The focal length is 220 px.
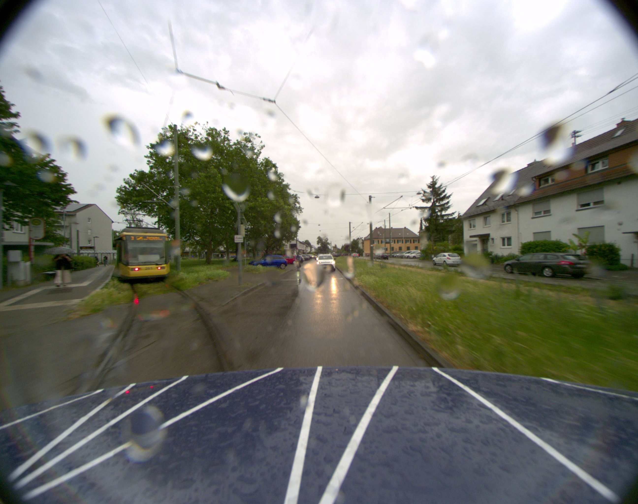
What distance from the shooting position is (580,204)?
18272mm

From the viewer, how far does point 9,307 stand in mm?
7201

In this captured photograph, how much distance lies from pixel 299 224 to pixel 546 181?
3788 centimetres

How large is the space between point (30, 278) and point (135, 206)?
14.4 meters

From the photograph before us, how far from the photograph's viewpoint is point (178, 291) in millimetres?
10217

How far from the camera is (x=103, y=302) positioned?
7854 millimetres

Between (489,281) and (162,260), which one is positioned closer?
(489,281)

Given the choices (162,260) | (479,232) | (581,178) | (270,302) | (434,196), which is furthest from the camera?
(434,196)

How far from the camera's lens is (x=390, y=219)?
193 ft

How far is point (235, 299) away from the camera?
8155 mm

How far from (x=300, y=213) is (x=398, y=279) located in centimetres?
4787

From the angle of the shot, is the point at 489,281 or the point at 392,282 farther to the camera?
the point at 489,281

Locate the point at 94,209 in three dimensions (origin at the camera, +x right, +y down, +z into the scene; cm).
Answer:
(-5511, -1109, 5476)

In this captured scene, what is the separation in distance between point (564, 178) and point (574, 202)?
2.78m

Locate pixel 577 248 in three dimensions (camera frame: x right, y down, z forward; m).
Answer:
(21.30, -0.47, 18.53)

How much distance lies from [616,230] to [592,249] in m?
2.71

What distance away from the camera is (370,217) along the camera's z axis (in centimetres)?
2171

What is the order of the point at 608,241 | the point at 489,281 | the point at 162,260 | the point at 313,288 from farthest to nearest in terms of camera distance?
1. the point at 608,241
2. the point at 162,260
3. the point at 489,281
4. the point at 313,288

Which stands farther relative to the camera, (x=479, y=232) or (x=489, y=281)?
(x=479, y=232)

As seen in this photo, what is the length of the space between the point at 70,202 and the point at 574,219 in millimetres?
35106

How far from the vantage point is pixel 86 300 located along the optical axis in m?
7.58

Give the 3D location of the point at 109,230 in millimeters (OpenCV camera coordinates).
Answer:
(-55888, -6223, 59365)

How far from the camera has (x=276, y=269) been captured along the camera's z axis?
2155cm
